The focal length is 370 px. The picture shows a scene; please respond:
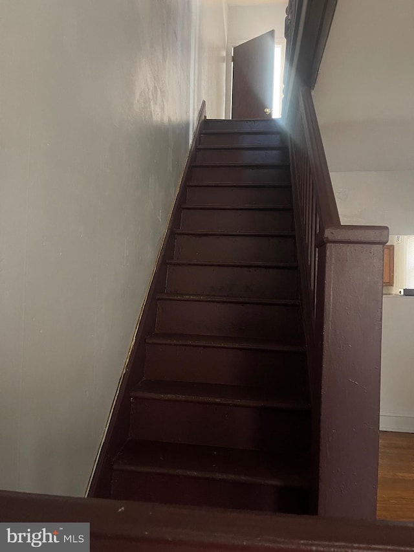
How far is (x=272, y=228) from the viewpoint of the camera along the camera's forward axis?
2.34 meters

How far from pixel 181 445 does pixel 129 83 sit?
56.1 inches

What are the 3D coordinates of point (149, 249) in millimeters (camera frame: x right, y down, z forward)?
(-287, -132, 1814)

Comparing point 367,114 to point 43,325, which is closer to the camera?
point 43,325

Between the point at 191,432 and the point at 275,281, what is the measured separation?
36.3 inches

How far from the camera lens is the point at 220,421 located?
1.45 meters

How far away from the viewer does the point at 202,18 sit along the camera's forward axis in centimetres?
329

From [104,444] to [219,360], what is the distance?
613mm

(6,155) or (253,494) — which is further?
(253,494)

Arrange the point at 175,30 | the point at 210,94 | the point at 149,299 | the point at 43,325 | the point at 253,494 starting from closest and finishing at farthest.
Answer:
the point at 43,325, the point at 253,494, the point at 149,299, the point at 175,30, the point at 210,94

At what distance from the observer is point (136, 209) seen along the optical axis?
158cm

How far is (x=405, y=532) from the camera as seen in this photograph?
1.40 feet

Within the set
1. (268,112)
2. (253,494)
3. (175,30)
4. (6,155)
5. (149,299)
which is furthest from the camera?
(268,112)

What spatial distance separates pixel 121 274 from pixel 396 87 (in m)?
1.99

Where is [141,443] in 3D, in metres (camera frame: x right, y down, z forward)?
(-0.26, 0.66, 1.45)

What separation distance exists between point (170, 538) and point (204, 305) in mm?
1470

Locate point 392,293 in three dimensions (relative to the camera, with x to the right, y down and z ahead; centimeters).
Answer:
(160, 15, 314)

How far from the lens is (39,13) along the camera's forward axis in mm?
801

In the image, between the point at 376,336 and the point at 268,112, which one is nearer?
the point at 376,336

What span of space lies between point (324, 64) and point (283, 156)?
0.86m

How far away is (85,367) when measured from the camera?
1.09 meters

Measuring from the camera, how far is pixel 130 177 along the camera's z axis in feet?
4.82

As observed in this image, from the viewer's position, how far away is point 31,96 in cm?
78
